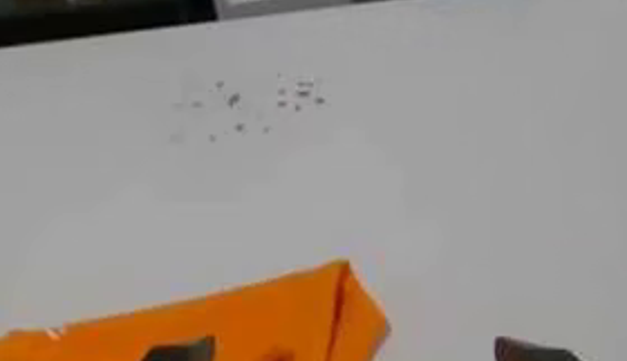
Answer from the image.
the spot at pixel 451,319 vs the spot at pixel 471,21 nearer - the spot at pixel 451,319
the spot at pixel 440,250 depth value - 41 cm
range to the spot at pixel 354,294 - 38 cm
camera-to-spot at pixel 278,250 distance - 42 cm
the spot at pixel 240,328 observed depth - 38 cm
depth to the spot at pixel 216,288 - 41 cm
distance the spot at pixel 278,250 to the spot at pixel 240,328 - 6 cm
